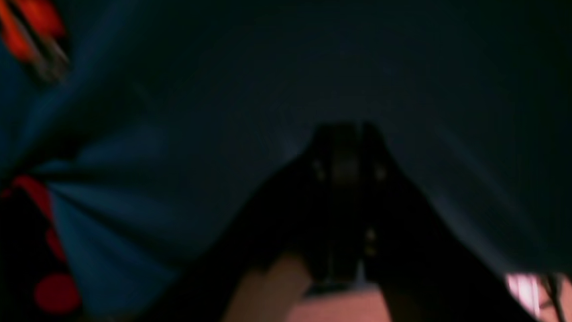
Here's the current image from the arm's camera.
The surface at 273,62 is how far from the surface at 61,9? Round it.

12 cm

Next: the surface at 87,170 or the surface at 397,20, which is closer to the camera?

the surface at 397,20

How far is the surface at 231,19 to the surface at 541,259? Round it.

16 cm

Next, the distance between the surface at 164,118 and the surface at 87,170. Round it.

6 cm

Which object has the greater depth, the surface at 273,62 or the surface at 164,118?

the surface at 164,118

